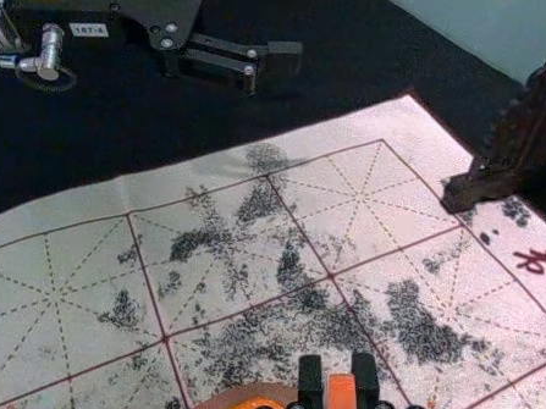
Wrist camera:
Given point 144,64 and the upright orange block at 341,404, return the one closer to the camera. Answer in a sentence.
Looking at point 144,64 and the upright orange block at 341,404, what sits nearer the lens is the upright orange block at 341,404.
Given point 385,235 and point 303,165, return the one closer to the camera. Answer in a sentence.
Looking at point 385,235 and point 303,165, what sits nearer the lens is point 385,235.
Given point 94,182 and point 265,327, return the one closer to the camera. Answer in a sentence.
Looking at point 94,182 and point 265,327, what sits nearer the lens is point 265,327.
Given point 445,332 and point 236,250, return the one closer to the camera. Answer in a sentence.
Looking at point 445,332 and point 236,250, what sits nearer the lens is point 445,332.
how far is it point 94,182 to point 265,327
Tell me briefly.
Point 94,182 and point 265,327 sit about 16.9 centimeters from each other.
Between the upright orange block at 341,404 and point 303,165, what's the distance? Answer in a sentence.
The straight-line distance between the upright orange block at 341,404 and point 303,165 is 22.7 centimeters.
